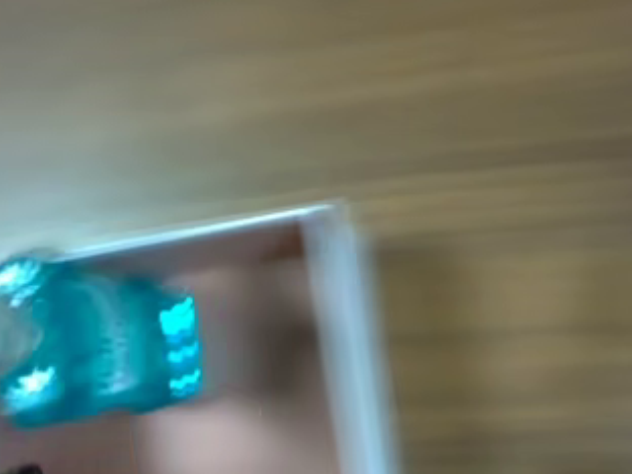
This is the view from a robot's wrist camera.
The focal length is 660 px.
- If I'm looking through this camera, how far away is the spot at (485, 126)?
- Approximately 39.2 cm.
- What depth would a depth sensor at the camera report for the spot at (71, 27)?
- Looks like 47.3 cm.
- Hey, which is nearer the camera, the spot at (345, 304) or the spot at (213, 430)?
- Going with the spot at (345, 304).
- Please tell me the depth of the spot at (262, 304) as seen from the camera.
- Close to 40.1 cm.
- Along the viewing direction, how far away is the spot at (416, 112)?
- I'd say 40.4 cm.
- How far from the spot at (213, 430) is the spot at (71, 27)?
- The distance is about 29.0 cm.
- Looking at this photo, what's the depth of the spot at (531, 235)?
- The spot at (531, 235) sits about 37.3 cm away.
